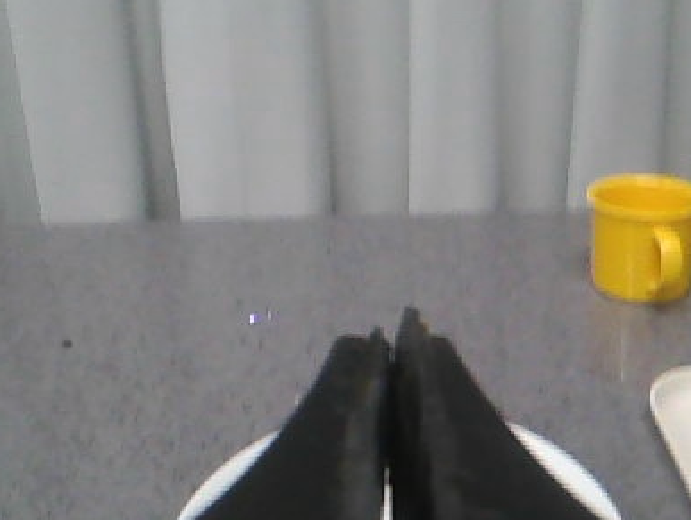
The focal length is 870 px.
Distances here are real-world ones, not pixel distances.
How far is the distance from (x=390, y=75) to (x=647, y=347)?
0.324 m

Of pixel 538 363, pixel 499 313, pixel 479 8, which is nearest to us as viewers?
pixel 538 363

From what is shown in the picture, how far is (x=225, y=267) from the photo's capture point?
679mm

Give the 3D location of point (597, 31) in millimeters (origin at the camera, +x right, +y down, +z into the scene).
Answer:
(205, -186, 696)

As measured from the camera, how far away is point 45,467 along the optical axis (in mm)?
468

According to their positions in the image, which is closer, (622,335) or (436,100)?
(622,335)

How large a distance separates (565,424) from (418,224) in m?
0.301

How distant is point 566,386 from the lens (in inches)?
19.76

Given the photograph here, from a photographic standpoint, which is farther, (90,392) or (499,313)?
(499,313)

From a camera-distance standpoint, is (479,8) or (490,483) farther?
(479,8)

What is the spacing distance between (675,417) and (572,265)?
0.659 ft

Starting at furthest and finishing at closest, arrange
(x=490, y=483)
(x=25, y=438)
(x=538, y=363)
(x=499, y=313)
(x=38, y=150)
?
1. (x=38, y=150)
2. (x=499, y=313)
3. (x=538, y=363)
4. (x=25, y=438)
5. (x=490, y=483)

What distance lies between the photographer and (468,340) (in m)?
0.557

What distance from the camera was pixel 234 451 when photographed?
469mm

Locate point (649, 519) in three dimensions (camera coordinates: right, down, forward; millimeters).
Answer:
(138, 117, 400)

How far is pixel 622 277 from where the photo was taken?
0.587m

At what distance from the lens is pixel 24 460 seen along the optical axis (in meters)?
0.474

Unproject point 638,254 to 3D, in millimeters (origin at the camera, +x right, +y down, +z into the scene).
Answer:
(193, -3, 570)

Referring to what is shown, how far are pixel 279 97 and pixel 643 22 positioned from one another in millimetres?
307

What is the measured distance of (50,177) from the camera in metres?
0.771

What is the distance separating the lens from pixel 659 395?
47.2 centimetres

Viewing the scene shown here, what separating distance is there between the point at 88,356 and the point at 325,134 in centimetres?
28.8

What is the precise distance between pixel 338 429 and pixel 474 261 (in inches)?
22.98
